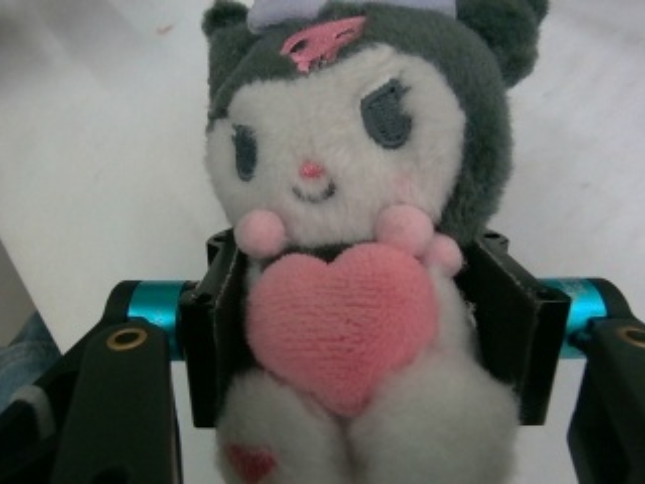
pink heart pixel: (337, 323)
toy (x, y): (333, 152)
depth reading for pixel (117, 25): 27.5 cm
